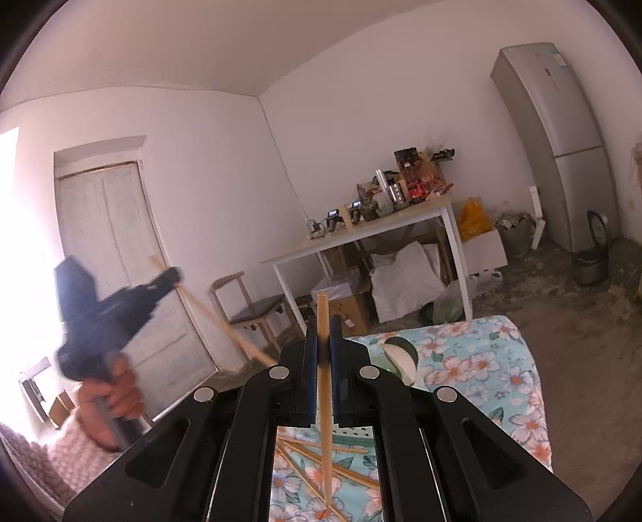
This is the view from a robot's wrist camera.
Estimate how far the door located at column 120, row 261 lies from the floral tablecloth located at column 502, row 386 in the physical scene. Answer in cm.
207.2 centimetres.
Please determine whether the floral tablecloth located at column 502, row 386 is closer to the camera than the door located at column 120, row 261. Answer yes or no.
Yes.
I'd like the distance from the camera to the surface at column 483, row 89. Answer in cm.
139.2 centimetres.
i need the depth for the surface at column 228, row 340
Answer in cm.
169.7 centimetres.
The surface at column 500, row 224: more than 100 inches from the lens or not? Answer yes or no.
No.
